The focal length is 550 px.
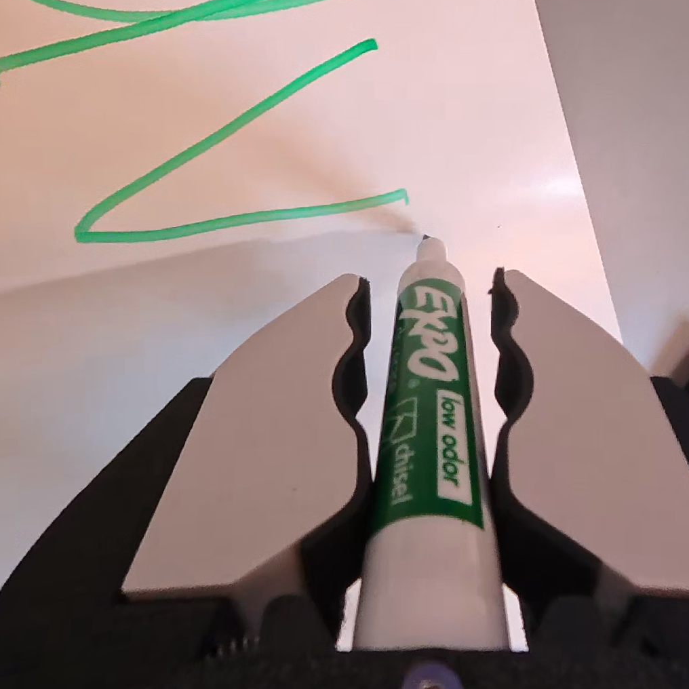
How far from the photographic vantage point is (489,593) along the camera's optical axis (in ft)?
0.209

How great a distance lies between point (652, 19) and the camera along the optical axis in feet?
0.474

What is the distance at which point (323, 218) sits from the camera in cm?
15.7

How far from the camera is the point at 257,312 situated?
0.542ft

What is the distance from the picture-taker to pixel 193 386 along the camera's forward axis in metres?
0.098

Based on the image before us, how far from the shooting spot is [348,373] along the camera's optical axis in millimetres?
100

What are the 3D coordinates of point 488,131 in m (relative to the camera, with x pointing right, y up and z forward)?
(0.043, 0.063, 0.152)

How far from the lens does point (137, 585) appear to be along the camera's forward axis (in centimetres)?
6.9

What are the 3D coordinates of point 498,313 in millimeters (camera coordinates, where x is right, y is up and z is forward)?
(35, 7, 116)

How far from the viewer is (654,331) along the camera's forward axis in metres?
0.180

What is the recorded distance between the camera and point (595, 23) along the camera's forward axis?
0.473ft

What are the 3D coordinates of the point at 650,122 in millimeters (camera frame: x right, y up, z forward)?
(97, 70, 155)
